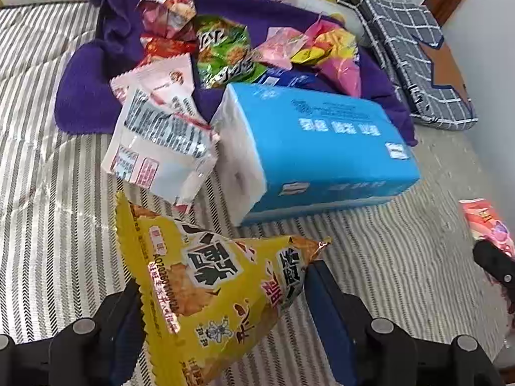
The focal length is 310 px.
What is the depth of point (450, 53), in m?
0.476
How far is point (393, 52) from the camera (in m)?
0.370
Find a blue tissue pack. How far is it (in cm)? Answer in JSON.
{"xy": [317, 151], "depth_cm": 18.8}
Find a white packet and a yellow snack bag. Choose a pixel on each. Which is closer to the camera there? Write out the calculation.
White packet: pixel (157, 151), depth ~ 18.0 cm
Yellow snack bag: pixel (207, 290), depth ~ 9.2 cm
Compare the depths: 9.2 < 18.0
Closer: yellow snack bag
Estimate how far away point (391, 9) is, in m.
0.474
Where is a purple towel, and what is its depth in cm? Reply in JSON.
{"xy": [87, 81], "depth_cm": 18.9}
